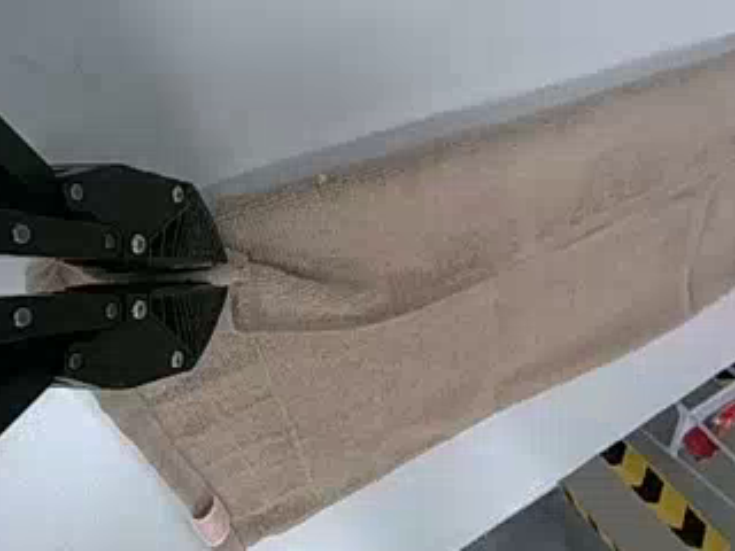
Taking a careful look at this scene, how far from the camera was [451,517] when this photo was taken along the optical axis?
0.47 m

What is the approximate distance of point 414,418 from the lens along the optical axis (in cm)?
35.1

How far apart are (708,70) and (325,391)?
1.130ft

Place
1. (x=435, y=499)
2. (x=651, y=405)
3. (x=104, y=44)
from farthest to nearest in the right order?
1. (x=651, y=405)
2. (x=435, y=499)
3. (x=104, y=44)

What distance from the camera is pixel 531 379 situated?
390mm

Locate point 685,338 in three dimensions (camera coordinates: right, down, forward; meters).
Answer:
(0.339, 0.067, 0.511)

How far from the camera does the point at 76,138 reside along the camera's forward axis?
0.21 m

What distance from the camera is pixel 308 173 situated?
267 mm

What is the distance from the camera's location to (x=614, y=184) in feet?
1.09

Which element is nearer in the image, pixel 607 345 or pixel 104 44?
pixel 104 44

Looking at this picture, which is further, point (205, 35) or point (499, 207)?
point (499, 207)

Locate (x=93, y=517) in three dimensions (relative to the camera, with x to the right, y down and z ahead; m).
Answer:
(-0.146, 0.129, 0.272)

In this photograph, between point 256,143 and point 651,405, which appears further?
point 651,405

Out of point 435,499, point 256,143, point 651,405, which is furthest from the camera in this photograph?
point 651,405

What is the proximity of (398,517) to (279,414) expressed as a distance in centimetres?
19.3

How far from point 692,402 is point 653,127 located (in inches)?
88.78

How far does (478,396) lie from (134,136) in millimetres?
282

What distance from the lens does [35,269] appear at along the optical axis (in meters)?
0.22

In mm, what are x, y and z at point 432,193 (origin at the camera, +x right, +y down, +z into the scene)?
(37, -46, 281)

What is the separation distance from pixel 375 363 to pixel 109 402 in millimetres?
148

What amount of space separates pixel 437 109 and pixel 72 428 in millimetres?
249

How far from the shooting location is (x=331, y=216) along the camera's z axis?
26.2 centimetres

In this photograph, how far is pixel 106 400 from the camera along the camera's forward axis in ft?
0.82
